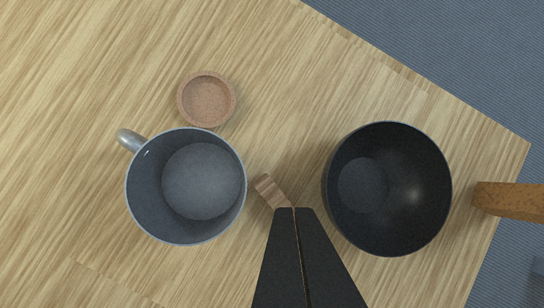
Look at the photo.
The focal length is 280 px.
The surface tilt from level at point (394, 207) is 35 deg.
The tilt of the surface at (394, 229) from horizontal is 53 deg.
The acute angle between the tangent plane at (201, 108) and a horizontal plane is 0 deg.
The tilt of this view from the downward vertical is 9 deg.
